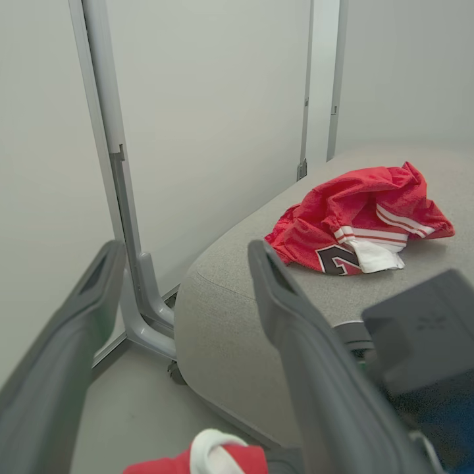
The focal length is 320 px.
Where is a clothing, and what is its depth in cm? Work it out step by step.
Position in the image: (344, 231)
Opposite edges: (299, 263), (426, 186)
Apparent span = √((426 - 299)² + (263 - 186)²) = 149 px
Real span ≈ 17.9 cm
Depth = focal length × real span / apparent span = 320 × 17.9 / 149 = 38.4 cm
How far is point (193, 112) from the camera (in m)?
0.806
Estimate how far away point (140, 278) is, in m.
0.770
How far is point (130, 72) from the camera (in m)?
0.627
